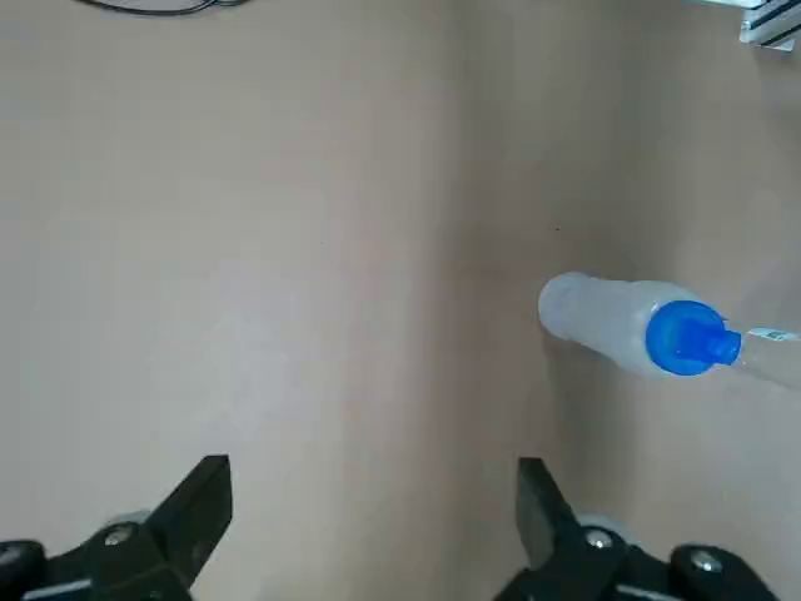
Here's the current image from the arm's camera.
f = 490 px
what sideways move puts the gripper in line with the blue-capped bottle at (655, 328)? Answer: right 8 in
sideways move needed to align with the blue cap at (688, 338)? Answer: right 9 in
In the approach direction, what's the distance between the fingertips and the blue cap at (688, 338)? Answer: 9 in
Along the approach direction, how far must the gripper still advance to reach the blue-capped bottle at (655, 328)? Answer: 10 in
